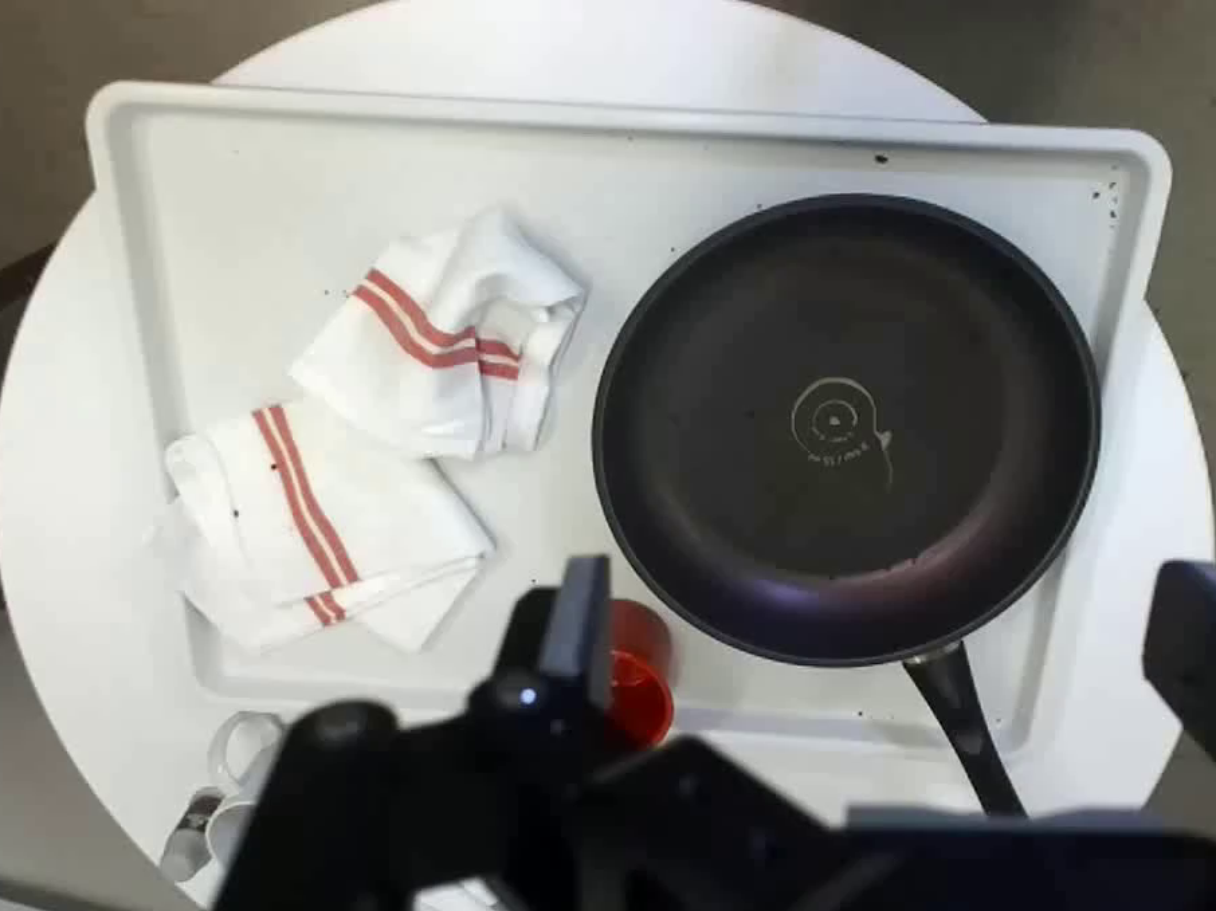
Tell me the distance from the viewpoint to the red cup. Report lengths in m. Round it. It's about 0.71 meters away.
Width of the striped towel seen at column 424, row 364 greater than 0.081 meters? Yes.
